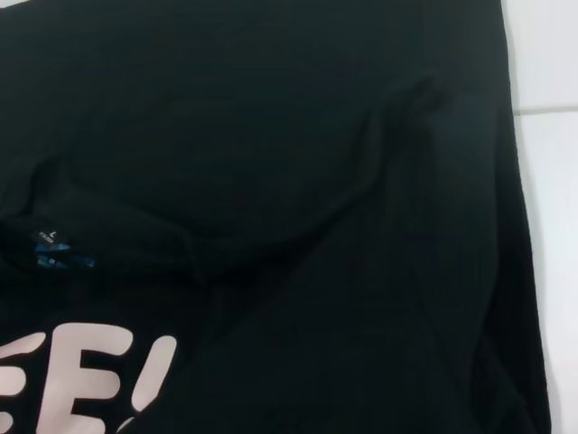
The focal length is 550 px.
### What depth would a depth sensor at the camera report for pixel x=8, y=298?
0.302 meters.

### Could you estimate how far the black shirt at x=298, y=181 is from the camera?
0.294 meters.

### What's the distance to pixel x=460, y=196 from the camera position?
0.261 meters.

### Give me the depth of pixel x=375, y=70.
0.332 meters.

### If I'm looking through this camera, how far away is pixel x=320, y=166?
0.296 meters.

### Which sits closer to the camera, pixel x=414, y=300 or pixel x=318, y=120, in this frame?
Pixel x=414, y=300.

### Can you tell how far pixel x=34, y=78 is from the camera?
0.425 meters.

